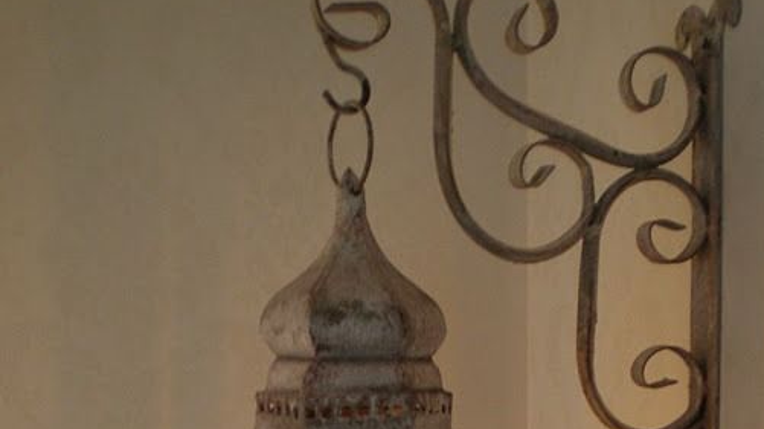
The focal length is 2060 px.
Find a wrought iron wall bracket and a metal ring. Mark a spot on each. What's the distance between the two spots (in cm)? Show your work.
Wrought iron wall bracket: at (587, 228), depth ~ 125.6 cm
Metal ring: at (369, 142), depth ~ 124.9 cm
Difference across the image ~ 14.2 cm
Depth difference = 125.6 - 124.9 = 0.7 cm
Distance = sqrt(difference across the image**2 + depth difference**2) = sqrt(14.2**2 + 0.7**2) = 14.2 cm
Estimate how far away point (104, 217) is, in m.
1.54
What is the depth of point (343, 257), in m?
1.23
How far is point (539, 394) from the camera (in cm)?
163.3
